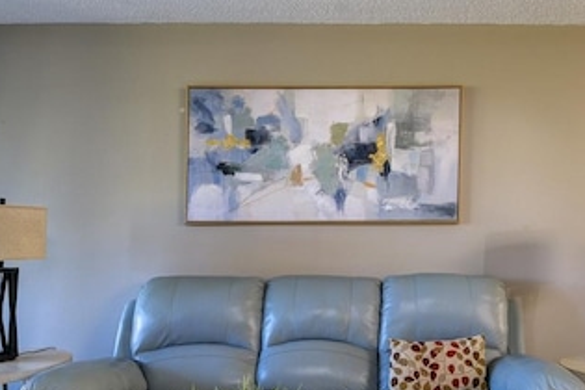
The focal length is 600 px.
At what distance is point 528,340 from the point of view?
10.2 feet

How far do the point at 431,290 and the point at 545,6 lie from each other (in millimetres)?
1549

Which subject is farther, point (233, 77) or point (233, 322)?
point (233, 77)

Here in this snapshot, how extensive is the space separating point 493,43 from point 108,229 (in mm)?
2322

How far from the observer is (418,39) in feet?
10.8

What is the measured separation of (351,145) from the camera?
3243mm

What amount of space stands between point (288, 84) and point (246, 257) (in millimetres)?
964

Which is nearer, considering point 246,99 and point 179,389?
point 179,389

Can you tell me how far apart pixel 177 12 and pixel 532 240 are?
224 centimetres

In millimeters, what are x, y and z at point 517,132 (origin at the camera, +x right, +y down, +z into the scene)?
(1231, -334, 3210)

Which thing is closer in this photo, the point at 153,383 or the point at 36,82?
the point at 153,383

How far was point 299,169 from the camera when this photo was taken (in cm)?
326

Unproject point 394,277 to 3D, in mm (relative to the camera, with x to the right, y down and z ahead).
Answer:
(506, 409, 2871)

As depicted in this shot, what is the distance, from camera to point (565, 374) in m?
2.16

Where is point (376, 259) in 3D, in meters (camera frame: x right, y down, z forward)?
(0.46, 0.35, 3.21)

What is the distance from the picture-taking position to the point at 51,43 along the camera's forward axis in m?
3.49

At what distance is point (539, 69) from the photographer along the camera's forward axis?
10.6ft

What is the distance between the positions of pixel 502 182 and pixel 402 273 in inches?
29.1

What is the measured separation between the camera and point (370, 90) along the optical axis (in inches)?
129

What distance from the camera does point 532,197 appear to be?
10.4ft

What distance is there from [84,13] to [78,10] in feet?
0.15
